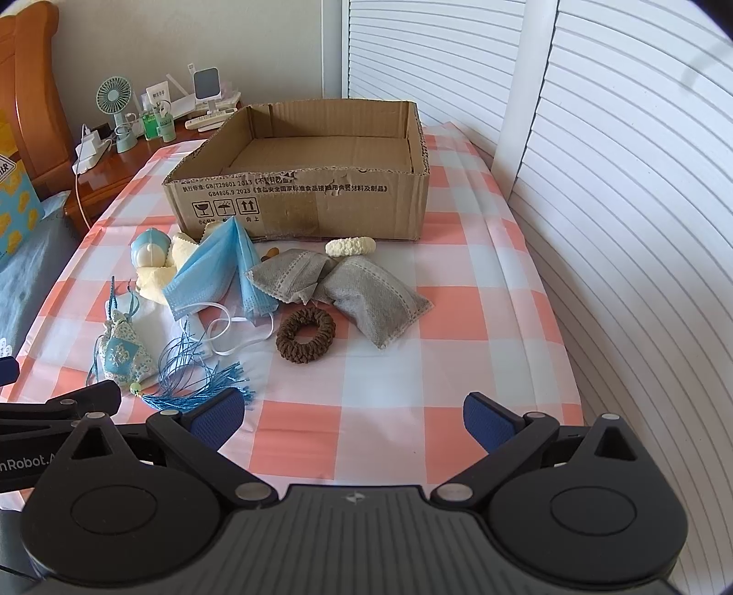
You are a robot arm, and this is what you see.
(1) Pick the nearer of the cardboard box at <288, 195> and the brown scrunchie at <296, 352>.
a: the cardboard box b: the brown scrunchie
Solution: b
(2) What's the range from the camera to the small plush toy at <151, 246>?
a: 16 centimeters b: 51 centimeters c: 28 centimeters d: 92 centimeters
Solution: c
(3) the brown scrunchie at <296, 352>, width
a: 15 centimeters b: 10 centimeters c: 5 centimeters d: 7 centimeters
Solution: c
